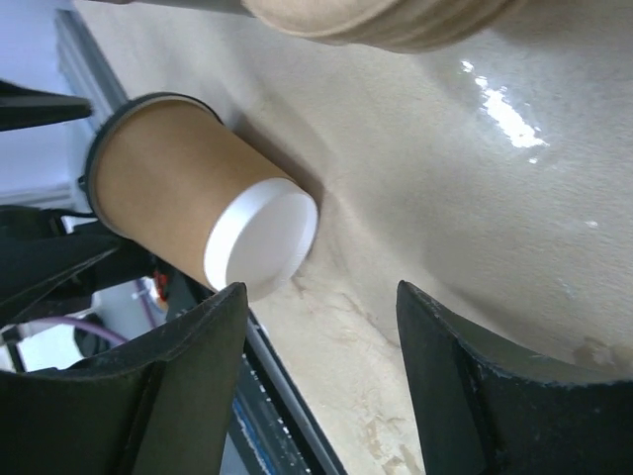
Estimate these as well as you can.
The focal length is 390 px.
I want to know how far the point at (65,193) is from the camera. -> The depth is 637 mm.
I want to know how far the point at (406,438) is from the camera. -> The depth is 198 mm.
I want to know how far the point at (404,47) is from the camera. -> The depth is 89 mm.
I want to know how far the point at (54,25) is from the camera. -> The depth is 453 mm.
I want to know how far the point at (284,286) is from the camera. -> The depth is 245 mm.
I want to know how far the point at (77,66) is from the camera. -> The depth is 444 mm.
